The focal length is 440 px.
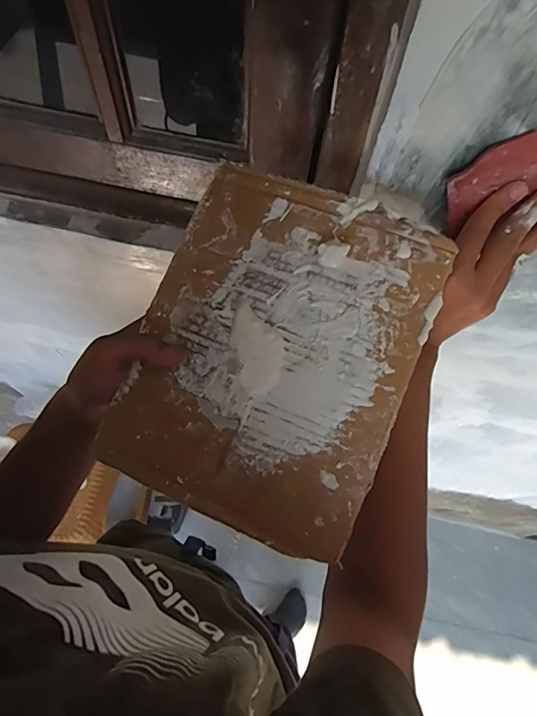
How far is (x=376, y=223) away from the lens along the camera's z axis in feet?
1.046

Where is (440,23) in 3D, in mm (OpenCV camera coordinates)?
(100, -194, 257)

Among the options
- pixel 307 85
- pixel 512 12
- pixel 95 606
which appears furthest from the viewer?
pixel 307 85

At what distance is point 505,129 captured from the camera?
0.302m

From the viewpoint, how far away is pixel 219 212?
1.116 feet

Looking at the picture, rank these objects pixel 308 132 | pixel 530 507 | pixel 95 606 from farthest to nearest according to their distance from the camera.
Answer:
pixel 530 507 > pixel 308 132 > pixel 95 606

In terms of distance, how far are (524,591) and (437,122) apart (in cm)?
154.5

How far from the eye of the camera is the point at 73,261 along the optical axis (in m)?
0.541

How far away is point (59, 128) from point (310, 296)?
30.7 cm

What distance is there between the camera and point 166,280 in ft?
1.106

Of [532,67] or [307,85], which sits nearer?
[532,67]

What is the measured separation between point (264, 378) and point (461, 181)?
208 millimetres

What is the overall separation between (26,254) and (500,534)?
1542 millimetres

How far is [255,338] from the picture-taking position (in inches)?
12.01

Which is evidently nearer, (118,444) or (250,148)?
(118,444)

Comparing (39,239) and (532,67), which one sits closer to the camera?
(532,67)

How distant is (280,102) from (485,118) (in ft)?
0.500

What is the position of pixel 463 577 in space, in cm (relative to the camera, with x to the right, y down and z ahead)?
(61.7, 69.3, 140.2)

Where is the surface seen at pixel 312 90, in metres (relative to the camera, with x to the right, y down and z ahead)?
(0.033, -0.204, 0.338)

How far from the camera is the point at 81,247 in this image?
507 millimetres

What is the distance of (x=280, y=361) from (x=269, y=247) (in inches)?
3.40

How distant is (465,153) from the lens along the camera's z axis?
323 millimetres

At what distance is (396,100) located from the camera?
0.303 metres
